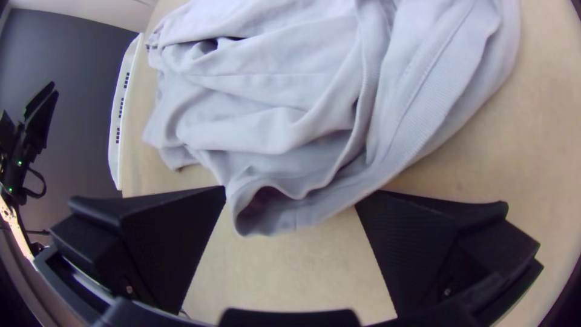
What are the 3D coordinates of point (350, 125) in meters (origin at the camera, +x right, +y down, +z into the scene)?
(0.029, -0.006, 0.100)

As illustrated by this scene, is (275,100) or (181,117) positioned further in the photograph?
(181,117)

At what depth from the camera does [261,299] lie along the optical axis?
161mm

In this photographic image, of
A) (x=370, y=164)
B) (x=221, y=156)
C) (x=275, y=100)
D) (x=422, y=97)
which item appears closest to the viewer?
(x=422, y=97)

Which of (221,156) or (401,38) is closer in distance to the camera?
(401,38)

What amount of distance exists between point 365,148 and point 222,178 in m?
0.096

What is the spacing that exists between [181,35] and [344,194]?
200mm

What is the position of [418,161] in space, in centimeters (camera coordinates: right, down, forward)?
(7.3, 1.3, 10.3)

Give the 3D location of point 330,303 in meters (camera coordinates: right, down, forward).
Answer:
(0.031, 0.129, 0.123)

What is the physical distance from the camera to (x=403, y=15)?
0.262 feet

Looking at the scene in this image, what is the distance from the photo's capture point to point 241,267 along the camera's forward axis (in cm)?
17.7

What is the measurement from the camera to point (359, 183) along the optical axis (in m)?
0.095

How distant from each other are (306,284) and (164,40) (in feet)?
0.926

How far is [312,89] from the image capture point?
4.26 inches

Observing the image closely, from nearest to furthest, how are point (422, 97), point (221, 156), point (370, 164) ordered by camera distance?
point (422, 97) < point (370, 164) < point (221, 156)

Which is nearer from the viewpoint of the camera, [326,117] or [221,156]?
[326,117]

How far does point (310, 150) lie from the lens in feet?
0.370

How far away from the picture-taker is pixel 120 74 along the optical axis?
713 millimetres

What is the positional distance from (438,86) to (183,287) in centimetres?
12.9

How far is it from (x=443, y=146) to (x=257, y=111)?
0.373ft

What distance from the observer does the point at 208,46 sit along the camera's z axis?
0.495ft

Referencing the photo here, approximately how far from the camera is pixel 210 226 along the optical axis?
0.277 feet

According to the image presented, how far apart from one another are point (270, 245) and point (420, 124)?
0.146 metres
